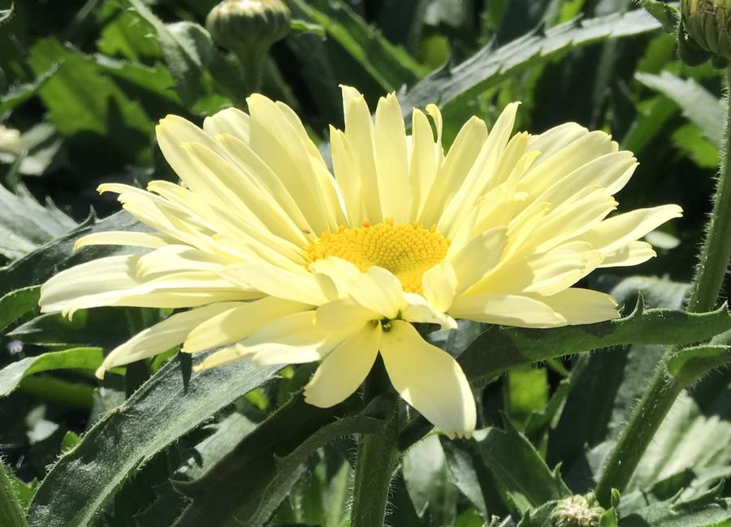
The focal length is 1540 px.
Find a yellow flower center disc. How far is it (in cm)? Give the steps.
Pixel: (385, 249)
Endpoints: (310, 244), (445, 254)
Span in pixels = sqrt((445 - 310)**2 + (254 - 244)**2) = 135 px
Real span ~ 2.1 cm
Depth = focal length * real span / span in pixels = 1540 * 2.1 / 135 = 24.0 cm
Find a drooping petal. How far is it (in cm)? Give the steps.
Pixel: (131, 287)
Endpoints: (41, 287), (252, 289)
Span in pixels = sqrt((252 - 41)**2 + (289 - 287)**2) = 211 px
Real span ~ 3.0 cm
Depth = focal length * real span / span in pixels = 1540 * 3.0 / 211 = 21.9 cm
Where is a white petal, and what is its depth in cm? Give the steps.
Pixel: (161, 336)
Endpoints: (96, 373), (235, 302)
Span in pixels = sqrt((235 - 96)**2 + (373 - 302)**2) = 156 px
Real span ~ 2.2 cm
Depth = focal length * real span / span in pixels = 1540 * 2.2 / 156 = 21.7 cm
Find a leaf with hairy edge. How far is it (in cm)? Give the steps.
Pixel: (520, 58)
Endpoints: (400, 100), (646, 12)
Span in pixels = sqrt((646 - 400)**2 + (100 - 12)**2) = 261 px
Real span ~ 5.4 cm
Depth = focal length * real span / span in pixels = 1540 * 5.4 / 261 = 31.9 cm
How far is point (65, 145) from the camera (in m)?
0.380
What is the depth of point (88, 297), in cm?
21.9
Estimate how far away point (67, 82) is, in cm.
37.5
